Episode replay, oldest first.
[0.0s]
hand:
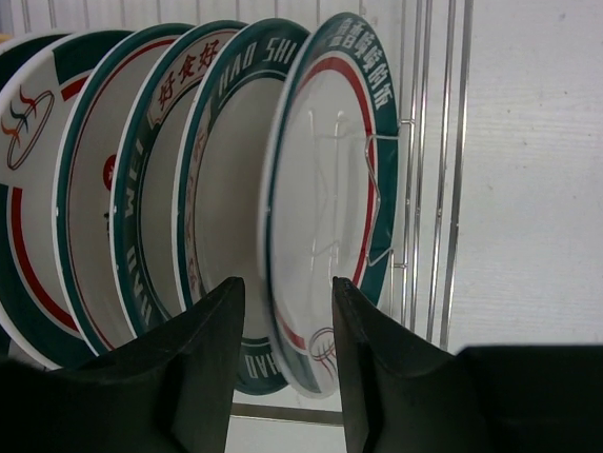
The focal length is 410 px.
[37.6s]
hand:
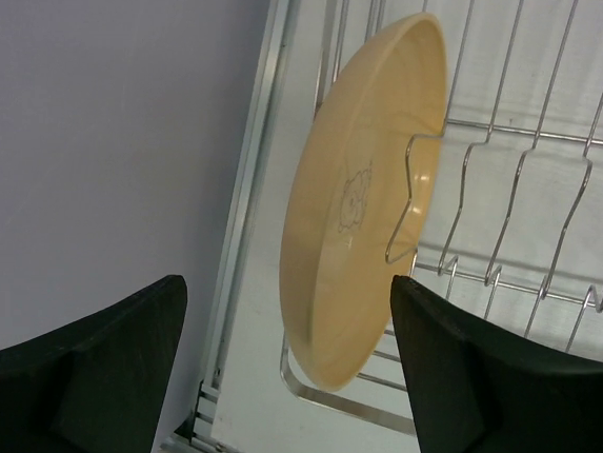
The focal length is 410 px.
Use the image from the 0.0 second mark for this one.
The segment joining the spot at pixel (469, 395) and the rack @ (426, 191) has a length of 30.3 centimeters.
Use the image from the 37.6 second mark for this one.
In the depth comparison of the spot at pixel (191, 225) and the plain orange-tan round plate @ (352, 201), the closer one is the plain orange-tan round plate @ (352, 201).
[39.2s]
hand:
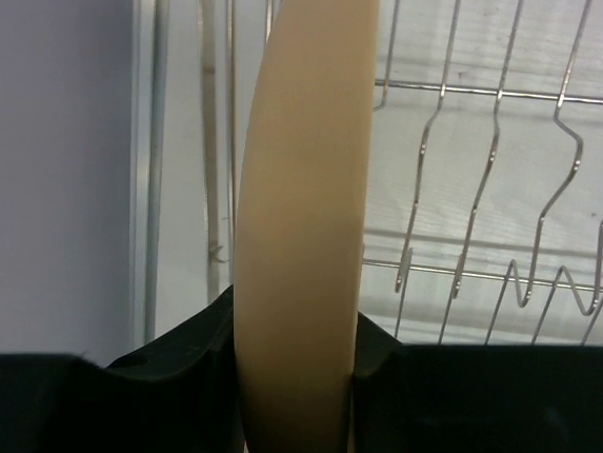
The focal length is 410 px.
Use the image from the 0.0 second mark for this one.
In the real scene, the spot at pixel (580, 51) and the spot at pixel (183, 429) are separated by 35.0 centimeters, point to point.
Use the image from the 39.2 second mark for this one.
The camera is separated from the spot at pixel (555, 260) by 26.8 centimeters.
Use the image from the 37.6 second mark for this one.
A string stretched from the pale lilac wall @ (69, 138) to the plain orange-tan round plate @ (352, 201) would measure 15.4 centimeters.
